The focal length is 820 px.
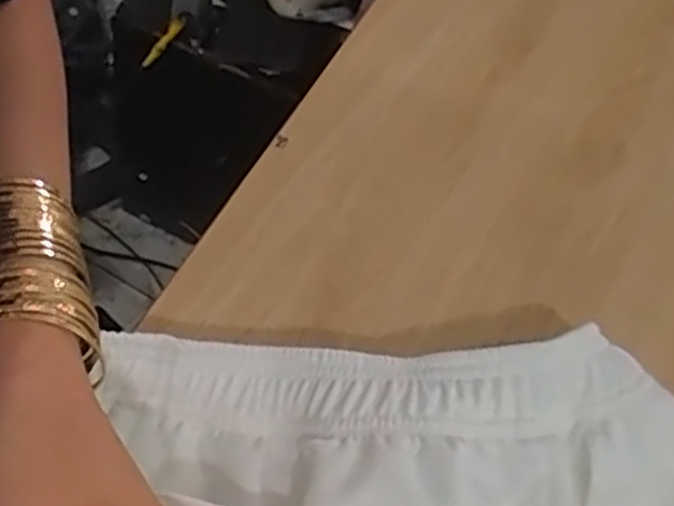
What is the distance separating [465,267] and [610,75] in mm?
175

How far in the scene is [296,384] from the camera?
1.216ft

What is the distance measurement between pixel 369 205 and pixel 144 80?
0.76 meters

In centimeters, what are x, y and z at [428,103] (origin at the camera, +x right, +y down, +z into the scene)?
(5.5, -9.3, 52.4)

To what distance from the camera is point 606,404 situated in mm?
388

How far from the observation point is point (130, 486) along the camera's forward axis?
0.24 m

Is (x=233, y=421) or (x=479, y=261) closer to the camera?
(x=233, y=421)

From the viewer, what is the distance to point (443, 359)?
0.38m

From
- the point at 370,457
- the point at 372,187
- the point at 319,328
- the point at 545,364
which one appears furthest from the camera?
the point at 372,187

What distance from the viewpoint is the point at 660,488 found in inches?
15.06

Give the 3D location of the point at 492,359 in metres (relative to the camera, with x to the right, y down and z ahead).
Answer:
(0.069, 0.048, 0.379)

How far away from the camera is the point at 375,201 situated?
474 mm

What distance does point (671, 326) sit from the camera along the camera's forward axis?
478 mm

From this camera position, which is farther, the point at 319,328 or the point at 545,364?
the point at 319,328

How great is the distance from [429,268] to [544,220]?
0.08 metres

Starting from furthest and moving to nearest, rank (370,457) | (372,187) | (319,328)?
(372,187)
(319,328)
(370,457)

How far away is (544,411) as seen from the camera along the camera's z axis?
14.85 inches

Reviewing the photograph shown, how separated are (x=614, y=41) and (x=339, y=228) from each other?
23.5 centimetres

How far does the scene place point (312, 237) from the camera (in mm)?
455

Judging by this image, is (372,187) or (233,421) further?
(372,187)

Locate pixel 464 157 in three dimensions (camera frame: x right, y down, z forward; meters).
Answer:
(0.075, -0.057, 0.503)

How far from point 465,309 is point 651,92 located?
213 millimetres

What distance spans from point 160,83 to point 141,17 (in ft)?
0.50
